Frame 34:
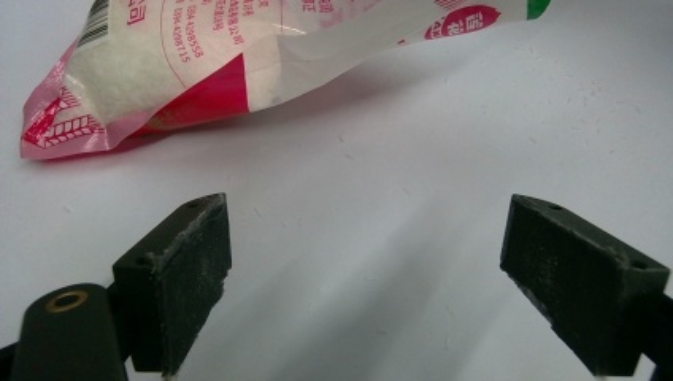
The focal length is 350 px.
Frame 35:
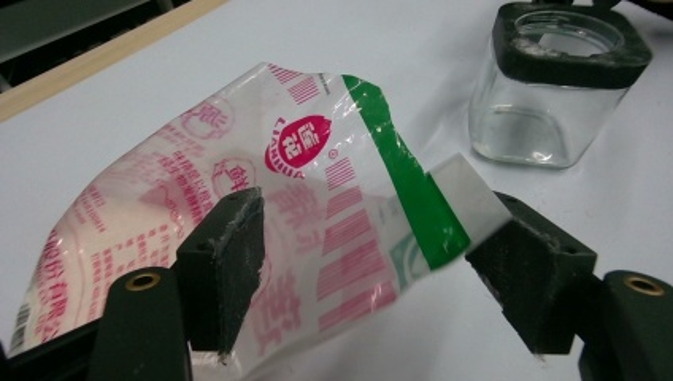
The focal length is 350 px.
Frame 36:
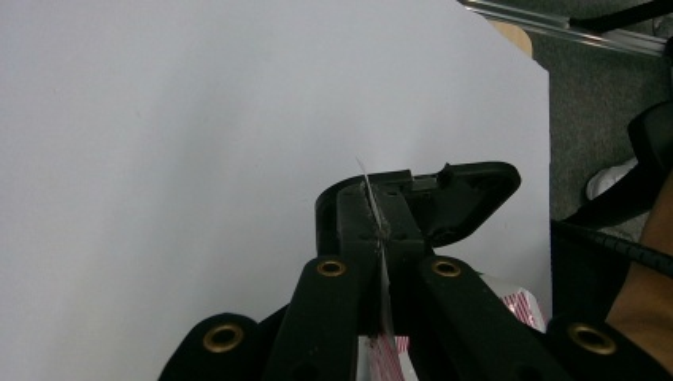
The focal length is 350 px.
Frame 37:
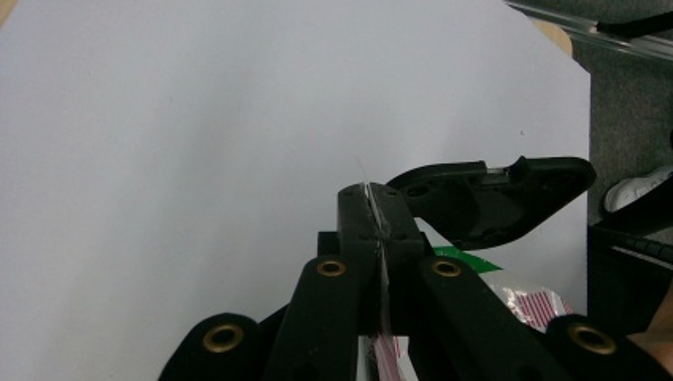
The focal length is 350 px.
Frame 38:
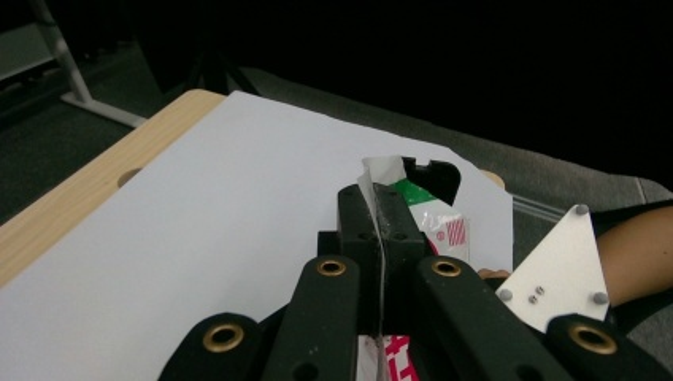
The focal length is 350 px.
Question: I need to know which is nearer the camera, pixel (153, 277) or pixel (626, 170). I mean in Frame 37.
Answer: Pixel (153, 277).

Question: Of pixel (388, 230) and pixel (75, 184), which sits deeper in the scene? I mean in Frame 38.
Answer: Pixel (75, 184).

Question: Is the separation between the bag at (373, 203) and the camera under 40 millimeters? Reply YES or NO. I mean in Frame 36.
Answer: NO.

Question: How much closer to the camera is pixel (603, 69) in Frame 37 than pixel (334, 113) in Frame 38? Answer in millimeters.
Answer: 690 millimeters.

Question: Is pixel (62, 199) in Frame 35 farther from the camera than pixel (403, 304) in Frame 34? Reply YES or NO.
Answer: YES.

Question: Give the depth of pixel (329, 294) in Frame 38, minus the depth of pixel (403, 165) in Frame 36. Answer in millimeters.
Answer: -220 millimeters.

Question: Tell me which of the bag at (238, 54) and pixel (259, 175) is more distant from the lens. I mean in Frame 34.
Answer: Pixel (259, 175).

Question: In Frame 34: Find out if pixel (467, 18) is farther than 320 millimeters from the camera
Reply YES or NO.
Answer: NO.

